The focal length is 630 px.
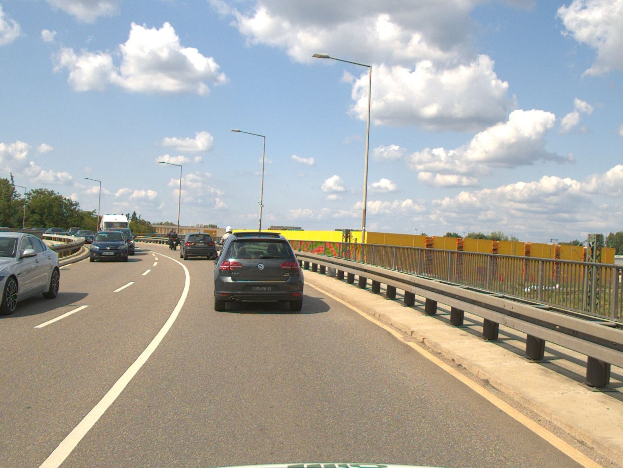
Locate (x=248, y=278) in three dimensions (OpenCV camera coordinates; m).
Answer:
(-1.12, 0.76, 11.17)

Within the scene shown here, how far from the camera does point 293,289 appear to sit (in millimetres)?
11282

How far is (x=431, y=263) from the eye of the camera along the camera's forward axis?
1926 cm

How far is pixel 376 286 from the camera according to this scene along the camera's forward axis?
15.2 m

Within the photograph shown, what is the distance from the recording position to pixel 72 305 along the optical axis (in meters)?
12.7

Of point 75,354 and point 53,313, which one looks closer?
point 75,354

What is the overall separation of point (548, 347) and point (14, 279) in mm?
9165

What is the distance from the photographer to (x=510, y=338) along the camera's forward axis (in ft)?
28.7

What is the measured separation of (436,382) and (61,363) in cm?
420

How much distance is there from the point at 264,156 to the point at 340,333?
3908 centimetres

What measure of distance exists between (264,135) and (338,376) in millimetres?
42100

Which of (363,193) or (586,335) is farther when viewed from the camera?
(363,193)

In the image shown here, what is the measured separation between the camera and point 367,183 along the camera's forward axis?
90.5ft

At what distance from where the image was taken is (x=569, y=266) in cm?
1188

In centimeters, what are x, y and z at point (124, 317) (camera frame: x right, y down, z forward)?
(-330, 141, 1106)

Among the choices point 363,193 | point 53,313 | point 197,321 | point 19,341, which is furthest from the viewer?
point 363,193

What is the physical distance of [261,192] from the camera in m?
47.7

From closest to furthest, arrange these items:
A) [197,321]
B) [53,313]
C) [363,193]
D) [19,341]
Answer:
[19,341] → [197,321] → [53,313] → [363,193]

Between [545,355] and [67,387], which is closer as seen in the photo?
[67,387]

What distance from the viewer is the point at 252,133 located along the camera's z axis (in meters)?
47.4

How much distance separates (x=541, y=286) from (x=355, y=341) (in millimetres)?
5676

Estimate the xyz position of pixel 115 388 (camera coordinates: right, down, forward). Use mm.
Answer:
(-1907, 1423, 6085)

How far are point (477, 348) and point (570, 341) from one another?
2.03 meters
